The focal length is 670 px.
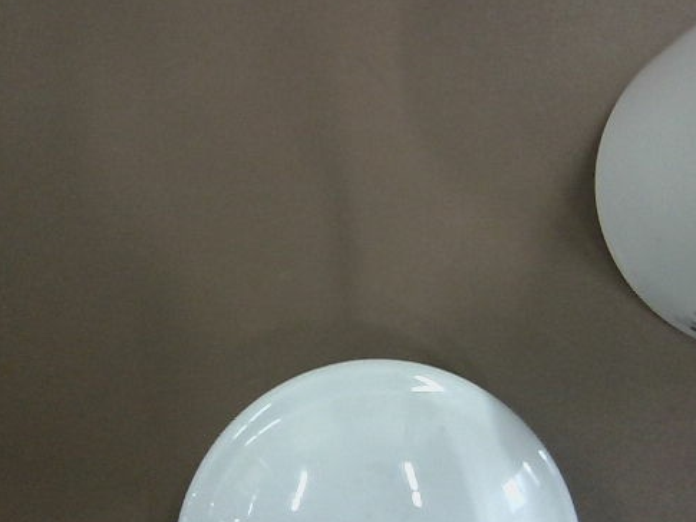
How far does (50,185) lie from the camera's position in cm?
20.2

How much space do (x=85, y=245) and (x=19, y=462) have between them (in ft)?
0.221

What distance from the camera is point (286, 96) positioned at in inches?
8.00

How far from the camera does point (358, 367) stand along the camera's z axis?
0.179 meters

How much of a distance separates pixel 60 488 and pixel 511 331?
14.2 centimetres

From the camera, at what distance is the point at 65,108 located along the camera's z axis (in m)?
0.203

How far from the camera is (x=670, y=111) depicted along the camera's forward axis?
0.149 meters

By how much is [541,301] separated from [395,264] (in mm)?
45

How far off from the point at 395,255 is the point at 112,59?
105mm

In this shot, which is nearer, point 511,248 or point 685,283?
point 685,283

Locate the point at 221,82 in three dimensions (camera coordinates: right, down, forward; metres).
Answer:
(-0.038, -0.054, 0.204)

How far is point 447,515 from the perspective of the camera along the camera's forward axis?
6.60 inches

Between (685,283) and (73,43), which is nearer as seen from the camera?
(685,283)

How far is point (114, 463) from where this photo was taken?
0.197 m

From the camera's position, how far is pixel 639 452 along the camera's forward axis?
0.196 metres

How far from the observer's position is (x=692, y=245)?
0.487 feet

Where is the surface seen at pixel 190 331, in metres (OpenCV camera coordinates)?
(-0.047, 0.021, 0.199)

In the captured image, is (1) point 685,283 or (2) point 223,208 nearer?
(1) point 685,283

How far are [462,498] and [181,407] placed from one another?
85 millimetres

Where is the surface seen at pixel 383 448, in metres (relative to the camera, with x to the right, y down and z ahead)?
(0.009, 0.048, 0.172)

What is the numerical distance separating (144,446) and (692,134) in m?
0.165
